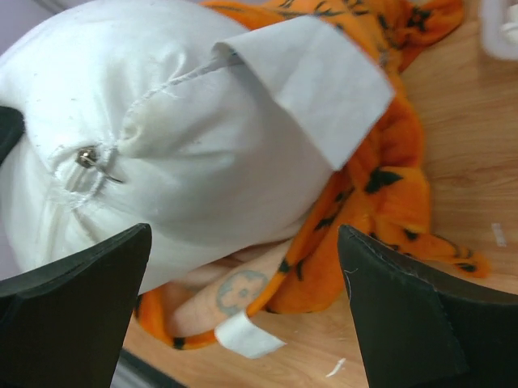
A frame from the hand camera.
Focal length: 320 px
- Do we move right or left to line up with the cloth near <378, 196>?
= right
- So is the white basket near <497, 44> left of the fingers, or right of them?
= right
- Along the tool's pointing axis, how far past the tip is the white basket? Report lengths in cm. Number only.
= 23.6
